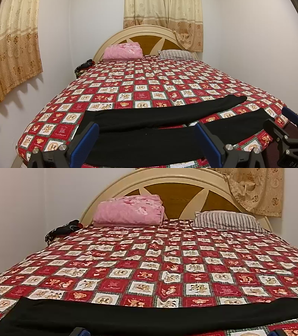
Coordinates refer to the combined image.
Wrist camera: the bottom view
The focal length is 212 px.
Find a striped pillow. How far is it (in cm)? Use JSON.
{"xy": [226, 220], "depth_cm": 169.3}
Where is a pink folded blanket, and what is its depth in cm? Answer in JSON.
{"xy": [129, 211], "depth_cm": 163.2}
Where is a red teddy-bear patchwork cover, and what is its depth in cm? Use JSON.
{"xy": [176, 272], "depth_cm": 80.0}
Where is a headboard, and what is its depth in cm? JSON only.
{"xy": [176, 185], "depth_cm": 191.4}
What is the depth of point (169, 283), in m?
0.708
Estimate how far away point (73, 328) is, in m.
0.413
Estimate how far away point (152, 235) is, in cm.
134.3
